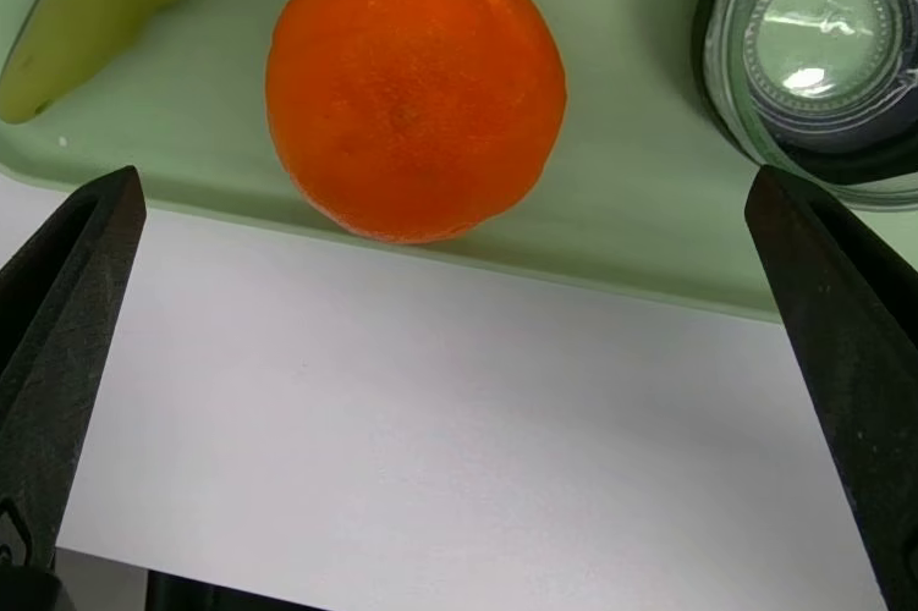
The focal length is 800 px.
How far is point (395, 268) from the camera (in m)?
0.251
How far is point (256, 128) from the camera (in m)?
0.247
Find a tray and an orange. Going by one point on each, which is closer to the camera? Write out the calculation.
Tray: pixel (626, 225), depth ≈ 23.7 cm
Orange: pixel (413, 78), depth ≈ 16.7 cm
Depths: 16.7 < 23.7
Answer: orange
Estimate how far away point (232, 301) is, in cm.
26.3
